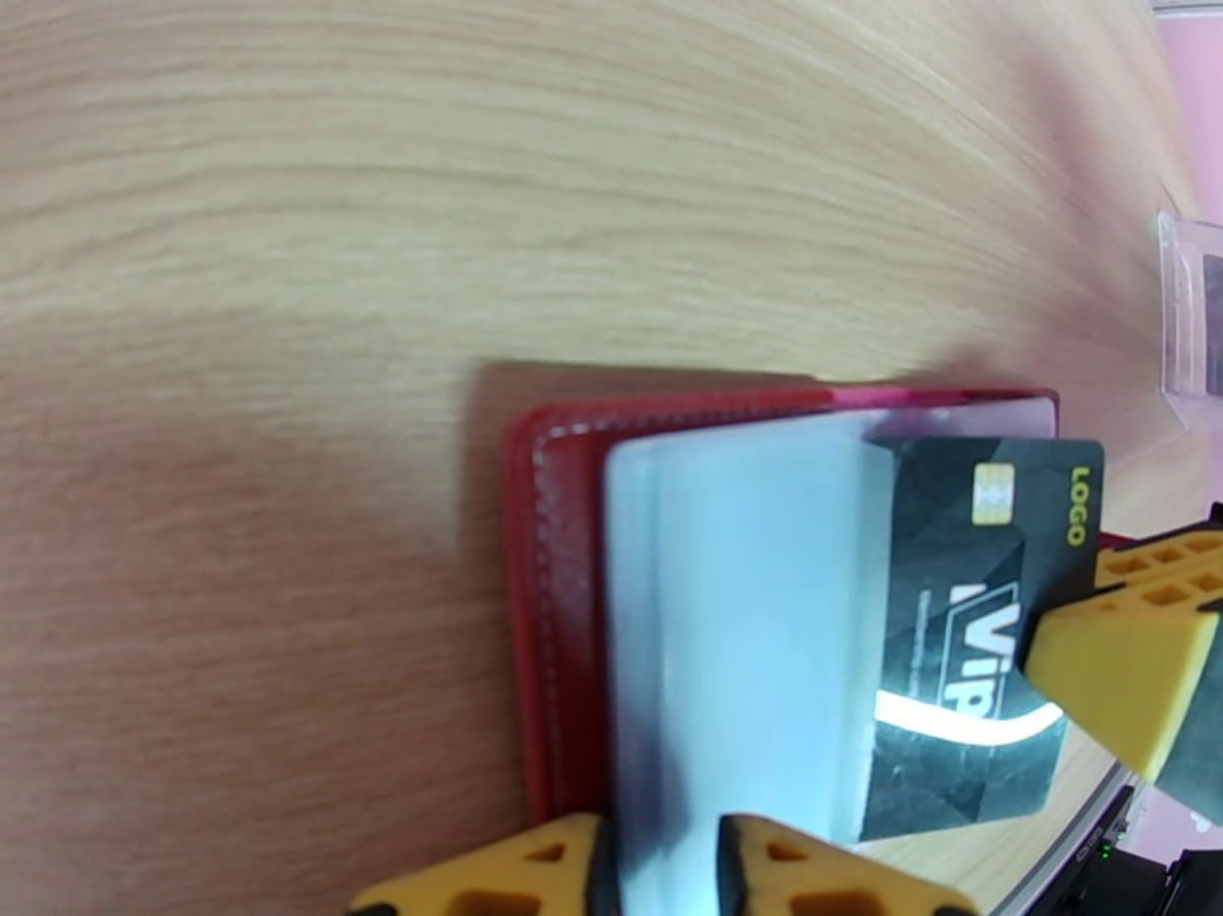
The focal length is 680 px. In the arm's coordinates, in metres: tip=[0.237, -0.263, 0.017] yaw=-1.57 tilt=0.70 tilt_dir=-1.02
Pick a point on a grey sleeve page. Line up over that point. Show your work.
Grey sleeve page: at (743, 647)
Where the gripper would land: (659, 832)
Error right in the picture ~ 0.014 m
Error up in the picture ~ 0.027 m
Picture right, in the arm's axes = (cos(yaw), sin(yaw)) = (cos(-1.57), sin(-1.57)) = (0.001, -1.000)
Picture up, in the arm's axes = (-sin(yaw), cos(yaw)) = (1.000, 0.001)
Move = error right * picture right + error up * picture up = 0.014 * (0.001, -1.000) + 0.027 * (1.000, 0.001) = (0.027, -0.014) m
Goal = tip + move = (0.237, -0.263) + (0.027, -0.014) = (0.264, -0.277) m
Length of the move = sqrt(0.027**2 + (-0.014)**2) = 0.030 m
Lined up to begin with (within 0.02 m)? 0.030 >= 0.02, so no
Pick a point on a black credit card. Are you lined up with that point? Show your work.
Black credit card: at (970, 630)
Where the gripper would land: (659, 832)
Error right in the picture ~ 0.063 m
Error up in the picture ~ 0.021 m
Picture right, in the arm's axes = (cos(yaw), sin(yaw)) = (cos(-1.57), sin(-1.57)) = (0.001, -1.000)
Picture up, in the arm's axes = (-sin(yaw), cos(yaw)) = (1.000, 0.001)
Move = error right * picture right + error up * picture up = 0.063 * (0.001, -1.000) + 0.021 * (1.000, 0.001) = (0.021, -0.063) m
Goal = tip + move = (0.237, -0.263) + (0.021, -0.063) = (0.258, -0.326) m
Length of the move = sqrt(0.021**2 + (-0.063)**2) = 0.066 m
Lined up (within 0.02 m)? 0.066 >= 0.02, so no
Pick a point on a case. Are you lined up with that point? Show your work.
Case: at (1204, 323)
Where the gripper would land: (659, 832)
Error right in the picture ~ 0.336 m
Error up in the picture ~ 0.123 m
Picture right, in the arm's axes = (cos(yaw), sin(yaw)) = (cos(-1.57), sin(-1.57)) = (0.001, -1.000)
Picture up, in the arm's axes = (-sin(yaw), cos(yaw)) = (1.000, 0.001)
Move = error right * picture right + error up * picture up = 0.336 * (0.001, -1.000) + 0.123 * (1.000, 0.001) = (0.123, -0.336) m
Goal = tip + move = (0.237, -0.263) + (0.123, -0.336) = (0.360, -0.599) m
Length of the move = sqrt(0.123**2 + (-0.336)**2) = 0.358 m
Lined up (within 0.02 m)? 0.358 >= 0.02, so no
